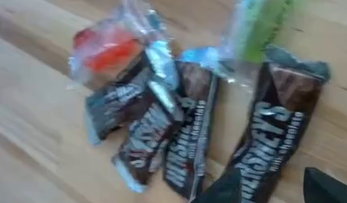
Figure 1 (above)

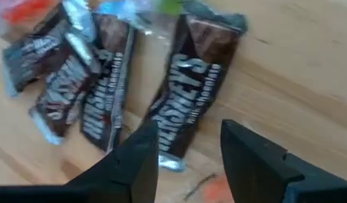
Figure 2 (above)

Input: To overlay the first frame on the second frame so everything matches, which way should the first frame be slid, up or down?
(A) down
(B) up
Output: (B) up
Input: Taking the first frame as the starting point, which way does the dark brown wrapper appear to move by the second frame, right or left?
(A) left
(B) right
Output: (A) left
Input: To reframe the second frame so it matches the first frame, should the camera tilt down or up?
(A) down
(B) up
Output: (B) up
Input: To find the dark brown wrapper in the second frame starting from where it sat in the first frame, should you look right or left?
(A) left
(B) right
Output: (A) left
